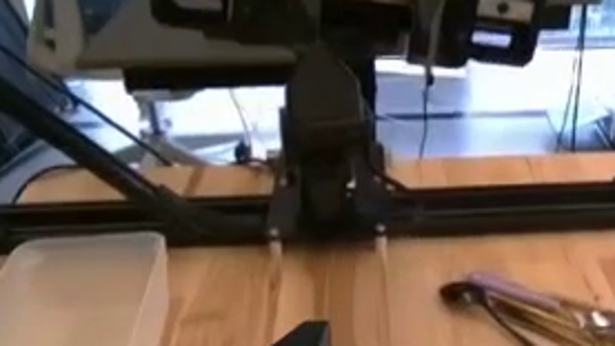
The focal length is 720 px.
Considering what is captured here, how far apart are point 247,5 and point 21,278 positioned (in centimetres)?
42.3

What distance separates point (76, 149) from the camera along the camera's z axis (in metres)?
0.72

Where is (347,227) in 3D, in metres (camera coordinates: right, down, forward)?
(0.043, 0.056, 0.744)

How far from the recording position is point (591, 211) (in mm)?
738

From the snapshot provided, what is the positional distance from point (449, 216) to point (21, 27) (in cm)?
302.0

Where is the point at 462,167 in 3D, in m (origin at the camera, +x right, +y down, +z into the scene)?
(0.190, -0.007, 0.860)

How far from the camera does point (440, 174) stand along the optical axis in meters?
0.85

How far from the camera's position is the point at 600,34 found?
9.755 feet

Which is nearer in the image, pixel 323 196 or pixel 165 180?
pixel 323 196

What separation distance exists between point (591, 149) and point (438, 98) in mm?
774

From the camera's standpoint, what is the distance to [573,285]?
2.122ft

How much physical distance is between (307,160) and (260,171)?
15.4 centimetres

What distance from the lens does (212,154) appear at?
8.728 feet

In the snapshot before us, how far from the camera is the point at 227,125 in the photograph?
113.81 inches

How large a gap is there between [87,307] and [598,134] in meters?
2.53

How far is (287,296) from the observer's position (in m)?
0.68

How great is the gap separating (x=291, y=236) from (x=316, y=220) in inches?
1.19

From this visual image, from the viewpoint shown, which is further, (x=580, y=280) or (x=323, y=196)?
(x=323, y=196)

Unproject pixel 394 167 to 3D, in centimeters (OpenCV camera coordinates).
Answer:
(10.7, -0.7, 87.7)

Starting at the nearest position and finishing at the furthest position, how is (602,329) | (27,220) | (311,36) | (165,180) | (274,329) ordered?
(311,36)
(602,329)
(274,329)
(27,220)
(165,180)

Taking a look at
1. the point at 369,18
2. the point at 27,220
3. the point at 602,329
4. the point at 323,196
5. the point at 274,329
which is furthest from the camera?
the point at 27,220

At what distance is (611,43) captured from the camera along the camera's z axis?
9.717ft

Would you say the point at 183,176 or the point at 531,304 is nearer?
the point at 531,304
